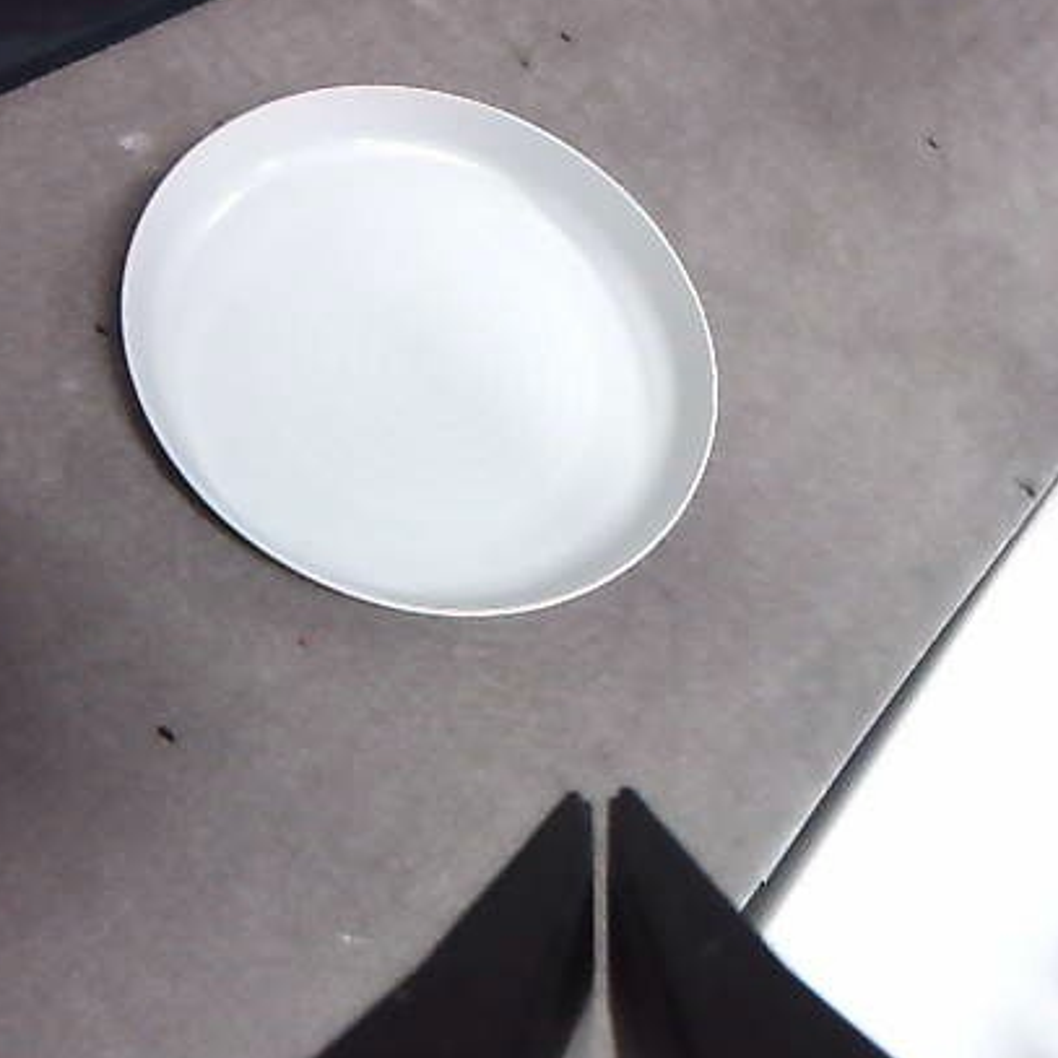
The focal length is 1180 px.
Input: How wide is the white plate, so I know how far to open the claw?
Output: Around 188 mm
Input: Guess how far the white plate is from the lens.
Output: Around 382 mm
